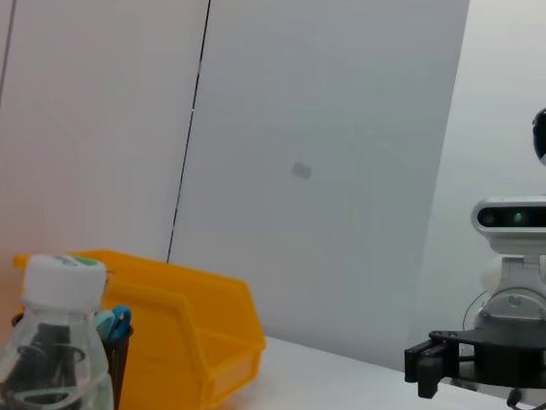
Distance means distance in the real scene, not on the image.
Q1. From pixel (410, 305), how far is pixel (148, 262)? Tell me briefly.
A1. Straight line: 16.4 in.

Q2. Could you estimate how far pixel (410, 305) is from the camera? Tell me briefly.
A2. I'd estimate 34.6 in.

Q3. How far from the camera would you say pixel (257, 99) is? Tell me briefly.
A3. Around 36.6 in.

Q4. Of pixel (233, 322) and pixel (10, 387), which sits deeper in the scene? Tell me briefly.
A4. Pixel (233, 322) is further away.

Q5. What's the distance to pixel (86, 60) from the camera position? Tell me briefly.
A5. Somewhere near 27.2 in.

